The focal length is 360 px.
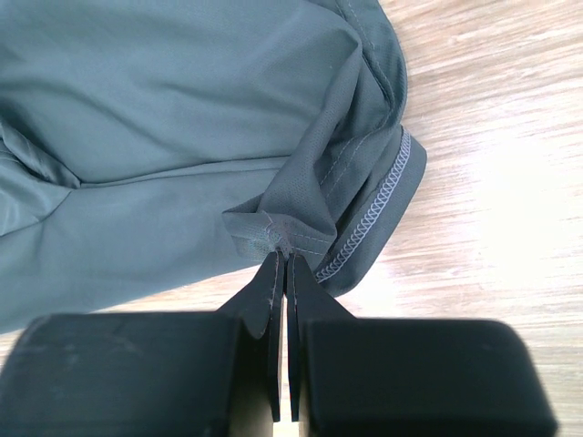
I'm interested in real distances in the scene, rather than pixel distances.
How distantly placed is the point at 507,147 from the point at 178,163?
0.223 meters

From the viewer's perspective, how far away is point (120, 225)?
303mm

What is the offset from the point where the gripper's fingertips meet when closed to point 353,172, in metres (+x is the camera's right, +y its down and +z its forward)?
(0.039, -0.045, 0.065)

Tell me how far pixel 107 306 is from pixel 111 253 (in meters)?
0.054

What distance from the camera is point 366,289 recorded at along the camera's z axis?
0.792 feet

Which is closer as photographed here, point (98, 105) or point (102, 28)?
point (102, 28)

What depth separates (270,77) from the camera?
0.234m

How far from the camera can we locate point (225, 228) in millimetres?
275

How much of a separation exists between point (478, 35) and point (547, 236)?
12.0 cm

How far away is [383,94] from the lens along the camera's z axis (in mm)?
216

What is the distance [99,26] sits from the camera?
257mm

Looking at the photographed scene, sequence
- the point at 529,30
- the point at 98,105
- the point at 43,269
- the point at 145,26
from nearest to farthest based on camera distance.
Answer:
the point at 529,30
the point at 145,26
the point at 98,105
the point at 43,269

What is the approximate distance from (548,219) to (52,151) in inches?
14.74

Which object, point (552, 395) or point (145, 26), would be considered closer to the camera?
point (552, 395)

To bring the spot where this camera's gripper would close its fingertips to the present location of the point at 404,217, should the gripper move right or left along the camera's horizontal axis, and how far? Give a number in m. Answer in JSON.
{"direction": "right", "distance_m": 0.073}

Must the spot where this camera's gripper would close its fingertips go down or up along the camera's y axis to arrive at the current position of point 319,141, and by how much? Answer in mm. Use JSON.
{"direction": "up", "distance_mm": 66}

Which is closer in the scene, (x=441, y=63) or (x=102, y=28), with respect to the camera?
(x=441, y=63)

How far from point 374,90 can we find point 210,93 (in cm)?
11.2

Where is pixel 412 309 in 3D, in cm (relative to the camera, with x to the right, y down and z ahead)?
(7.9, 6.0, 23.5)

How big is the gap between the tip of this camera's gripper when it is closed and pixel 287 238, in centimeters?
1.3

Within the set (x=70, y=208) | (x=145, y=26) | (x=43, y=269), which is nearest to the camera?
(x=145, y=26)

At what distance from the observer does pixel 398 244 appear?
9.00 inches

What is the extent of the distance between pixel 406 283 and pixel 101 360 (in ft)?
0.731

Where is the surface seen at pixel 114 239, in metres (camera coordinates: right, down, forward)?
(-0.156, 0.019, 0.309)

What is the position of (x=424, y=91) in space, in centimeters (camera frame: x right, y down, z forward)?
(7.7, -7.4, 20.6)

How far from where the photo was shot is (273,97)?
23.8cm

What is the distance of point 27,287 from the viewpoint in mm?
348
